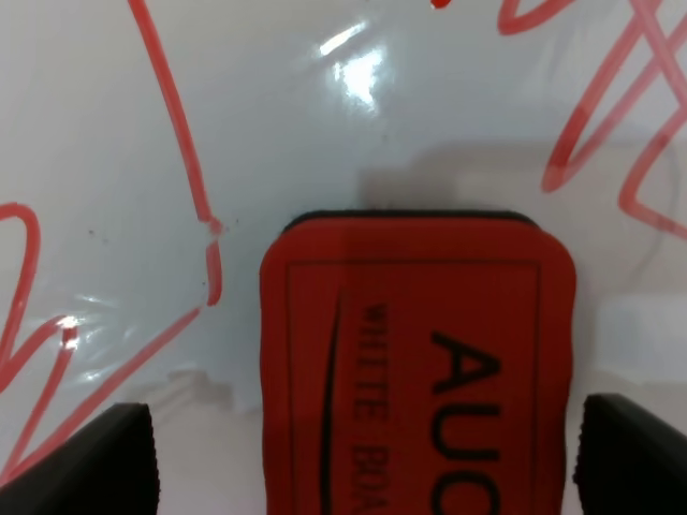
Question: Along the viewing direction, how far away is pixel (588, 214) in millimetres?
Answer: 128

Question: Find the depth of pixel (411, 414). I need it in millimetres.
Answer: 118

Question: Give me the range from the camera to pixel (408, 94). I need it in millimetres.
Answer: 127

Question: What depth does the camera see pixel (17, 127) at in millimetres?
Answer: 131

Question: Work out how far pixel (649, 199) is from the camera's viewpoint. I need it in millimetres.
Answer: 127

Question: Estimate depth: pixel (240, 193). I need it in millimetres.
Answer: 132

